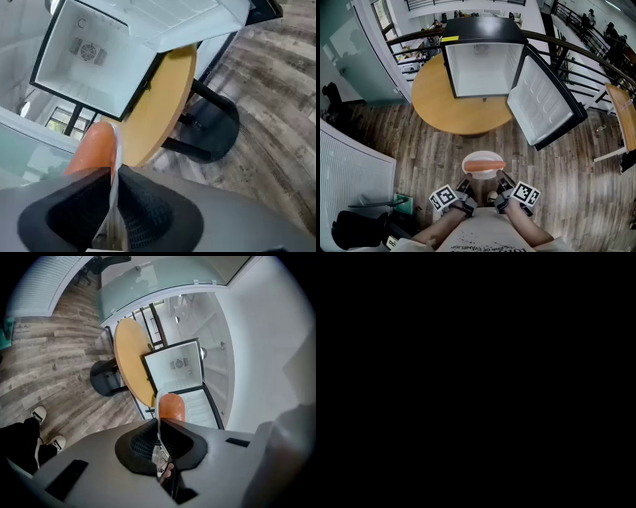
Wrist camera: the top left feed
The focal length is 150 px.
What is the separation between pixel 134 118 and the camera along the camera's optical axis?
2.130ft

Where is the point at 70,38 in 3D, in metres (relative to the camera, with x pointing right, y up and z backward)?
(-0.423, 0.435, -0.554)

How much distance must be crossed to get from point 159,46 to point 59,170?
1812 mm

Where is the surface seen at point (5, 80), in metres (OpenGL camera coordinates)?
(-3.758, 0.968, -2.275)

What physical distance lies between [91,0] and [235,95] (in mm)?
1121

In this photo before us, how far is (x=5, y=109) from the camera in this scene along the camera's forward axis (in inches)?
39.90

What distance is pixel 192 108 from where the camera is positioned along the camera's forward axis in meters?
1.439

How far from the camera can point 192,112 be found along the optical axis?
4.676 feet

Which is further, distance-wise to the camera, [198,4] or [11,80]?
[11,80]

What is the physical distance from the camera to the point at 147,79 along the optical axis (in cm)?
62.0

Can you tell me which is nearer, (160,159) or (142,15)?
(142,15)

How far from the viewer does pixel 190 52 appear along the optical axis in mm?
462

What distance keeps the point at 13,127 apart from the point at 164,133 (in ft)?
5.123

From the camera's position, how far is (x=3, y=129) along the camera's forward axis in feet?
3.314

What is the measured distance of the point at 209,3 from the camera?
0.801ft

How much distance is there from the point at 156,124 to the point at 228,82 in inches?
37.96

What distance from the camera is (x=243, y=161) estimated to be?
928 millimetres

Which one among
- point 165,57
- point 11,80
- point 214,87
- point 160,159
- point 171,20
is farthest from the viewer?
point 11,80

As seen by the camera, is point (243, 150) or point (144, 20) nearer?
point (144, 20)

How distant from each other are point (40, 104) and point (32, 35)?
6.368 ft

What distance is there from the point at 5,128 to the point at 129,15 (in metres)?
1.657

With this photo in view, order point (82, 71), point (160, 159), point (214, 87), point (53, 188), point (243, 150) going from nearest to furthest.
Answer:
point (53, 188) → point (82, 71) → point (243, 150) → point (214, 87) → point (160, 159)

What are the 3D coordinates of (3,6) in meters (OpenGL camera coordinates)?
(-2.669, 2.080, -1.089)
